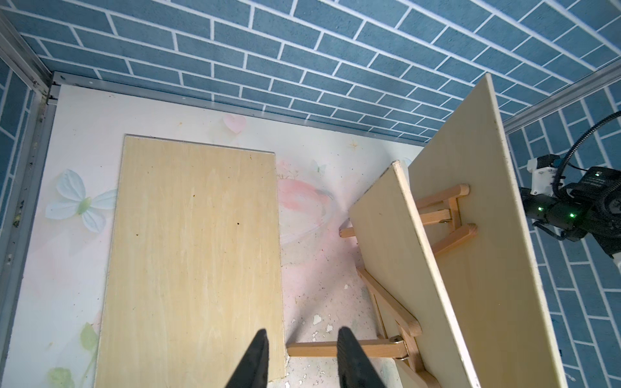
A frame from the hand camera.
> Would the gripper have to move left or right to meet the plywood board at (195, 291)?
left
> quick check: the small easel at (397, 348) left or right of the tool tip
right
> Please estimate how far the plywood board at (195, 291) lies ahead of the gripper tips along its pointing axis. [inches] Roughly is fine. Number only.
9
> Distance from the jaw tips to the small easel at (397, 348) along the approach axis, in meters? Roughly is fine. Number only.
0.12
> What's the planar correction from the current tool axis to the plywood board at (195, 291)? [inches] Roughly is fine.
left by 8, down by 9
